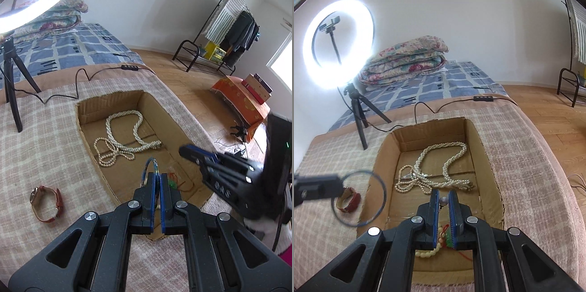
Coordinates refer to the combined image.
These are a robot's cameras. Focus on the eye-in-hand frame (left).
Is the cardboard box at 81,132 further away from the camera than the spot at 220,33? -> no
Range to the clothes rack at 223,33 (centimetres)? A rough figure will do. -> Depth: 124 cm.
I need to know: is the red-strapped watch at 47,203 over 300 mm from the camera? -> no
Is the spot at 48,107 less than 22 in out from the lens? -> yes
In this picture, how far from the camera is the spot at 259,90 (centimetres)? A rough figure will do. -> 119 cm or so.
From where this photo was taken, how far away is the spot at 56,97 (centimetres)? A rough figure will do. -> The camera is 29 cm from the spot at 56,97.
